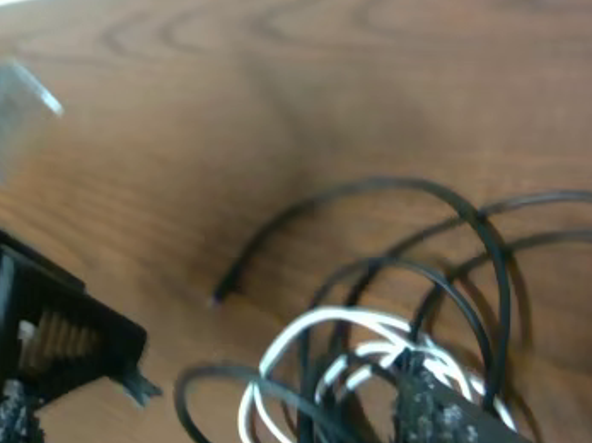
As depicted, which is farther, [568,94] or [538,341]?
[568,94]

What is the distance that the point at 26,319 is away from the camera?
17.4cm

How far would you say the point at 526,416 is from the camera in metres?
0.245

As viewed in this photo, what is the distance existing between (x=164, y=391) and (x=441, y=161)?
205 mm

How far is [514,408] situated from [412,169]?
0.140 meters

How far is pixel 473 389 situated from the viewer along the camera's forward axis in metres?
0.255

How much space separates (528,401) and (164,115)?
33.6 cm

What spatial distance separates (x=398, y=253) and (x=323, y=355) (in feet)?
0.222

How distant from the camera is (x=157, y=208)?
0.396 meters

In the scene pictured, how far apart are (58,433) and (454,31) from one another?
35.8cm

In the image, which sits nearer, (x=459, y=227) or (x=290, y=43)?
(x=459, y=227)

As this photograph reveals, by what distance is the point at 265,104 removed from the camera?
16.22 inches

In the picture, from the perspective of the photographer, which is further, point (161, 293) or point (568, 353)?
point (161, 293)

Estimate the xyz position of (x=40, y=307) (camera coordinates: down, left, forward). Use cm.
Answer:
(3.0, 8.8, 17.8)

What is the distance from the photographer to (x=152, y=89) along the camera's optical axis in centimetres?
48.2

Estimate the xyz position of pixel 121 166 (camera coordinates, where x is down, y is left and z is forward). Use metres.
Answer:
(-0.046, 0.144, 0.442)

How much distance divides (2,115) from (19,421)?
134 millimetres

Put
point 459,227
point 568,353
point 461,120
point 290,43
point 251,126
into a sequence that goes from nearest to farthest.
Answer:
point 568,353, point 459,227, point 461,120, point 251,126, point 290,43

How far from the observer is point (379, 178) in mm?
338

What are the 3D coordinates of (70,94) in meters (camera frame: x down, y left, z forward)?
(-0.131, 0.230, 0.540)

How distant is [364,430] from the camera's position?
10.37 inches

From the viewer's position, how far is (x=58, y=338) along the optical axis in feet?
0.621

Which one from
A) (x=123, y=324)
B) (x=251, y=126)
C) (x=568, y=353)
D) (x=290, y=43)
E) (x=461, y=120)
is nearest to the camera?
(x=123, y=324)
